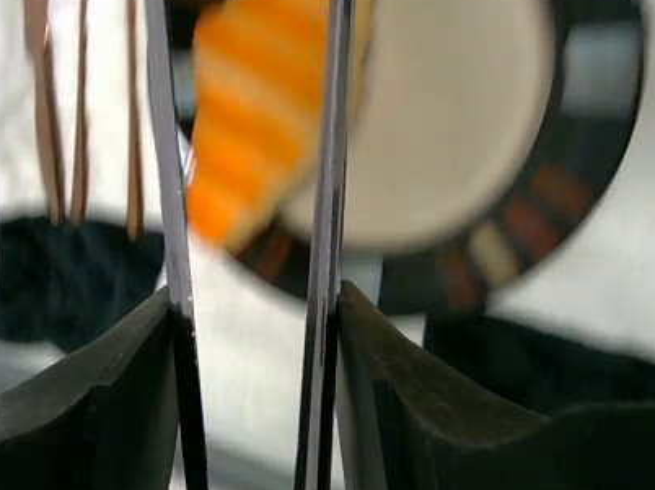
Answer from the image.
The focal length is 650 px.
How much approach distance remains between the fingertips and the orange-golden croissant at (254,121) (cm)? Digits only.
11.8
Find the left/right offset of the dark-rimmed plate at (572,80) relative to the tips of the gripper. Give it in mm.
right 113
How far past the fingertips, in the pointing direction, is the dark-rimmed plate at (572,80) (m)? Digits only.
0.109
